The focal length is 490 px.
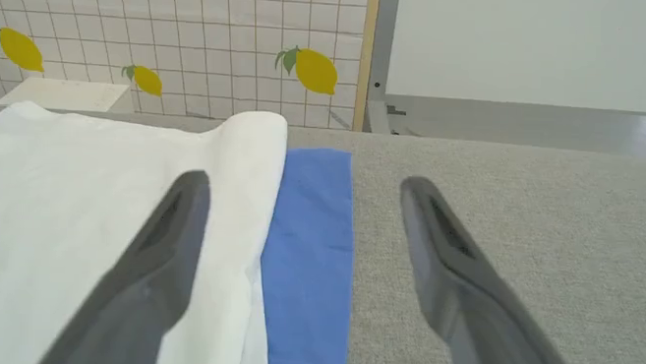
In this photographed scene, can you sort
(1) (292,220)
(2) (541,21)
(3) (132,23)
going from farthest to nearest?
(2) (541,21)
(3) (132,23)
(1) (292,220)

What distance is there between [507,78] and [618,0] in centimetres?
25.2

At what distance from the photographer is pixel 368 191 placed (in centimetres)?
35.5

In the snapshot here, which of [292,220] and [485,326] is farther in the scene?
[292,220]

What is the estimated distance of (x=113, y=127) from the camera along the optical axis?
0.400 meters

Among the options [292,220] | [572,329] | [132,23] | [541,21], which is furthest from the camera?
[541,21]

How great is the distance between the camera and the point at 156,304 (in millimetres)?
77

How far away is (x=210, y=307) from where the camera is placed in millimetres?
232

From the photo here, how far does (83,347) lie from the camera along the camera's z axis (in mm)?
62

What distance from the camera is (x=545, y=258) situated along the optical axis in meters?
0.315

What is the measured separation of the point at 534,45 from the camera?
1039 millimetres

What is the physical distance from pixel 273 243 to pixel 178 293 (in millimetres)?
210

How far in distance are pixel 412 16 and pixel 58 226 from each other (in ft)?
2.893

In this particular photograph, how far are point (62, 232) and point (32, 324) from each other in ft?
0.221

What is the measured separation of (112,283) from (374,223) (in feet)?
0.847

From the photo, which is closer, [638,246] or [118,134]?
[638,246]

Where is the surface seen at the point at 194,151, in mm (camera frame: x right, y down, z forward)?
(-102, -24, 377)

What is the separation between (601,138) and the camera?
3.846ft

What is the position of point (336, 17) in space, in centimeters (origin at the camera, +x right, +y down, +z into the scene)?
(2.5, -29.2, 84.8)

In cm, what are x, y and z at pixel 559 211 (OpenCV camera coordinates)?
(16.8, 2.0, 36.1)

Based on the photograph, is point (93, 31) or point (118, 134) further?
point (93, 31)

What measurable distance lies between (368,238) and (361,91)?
654 millimetres

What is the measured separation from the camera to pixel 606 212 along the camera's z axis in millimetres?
363
